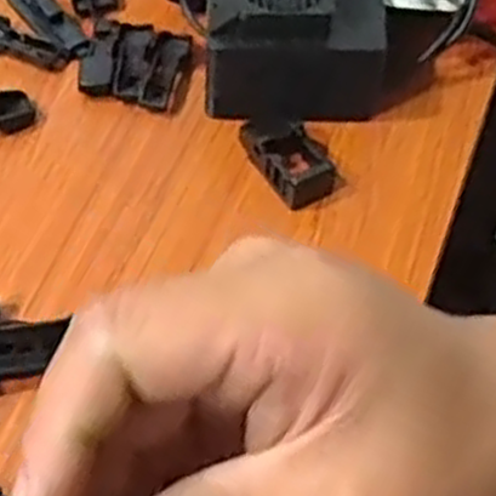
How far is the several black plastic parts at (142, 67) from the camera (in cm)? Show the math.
Endpoints: (80, 54), (185, 80)
Actual size ≈ 5.2 cm
Size in the image = √((185 − 80)² + (80 − 54)²) = 108 px
Focal length ≈ 940 px
Depth = focal length × actual size ÷ size in the image = 940 × 5.2 ÷ 108 = 45.3 cm
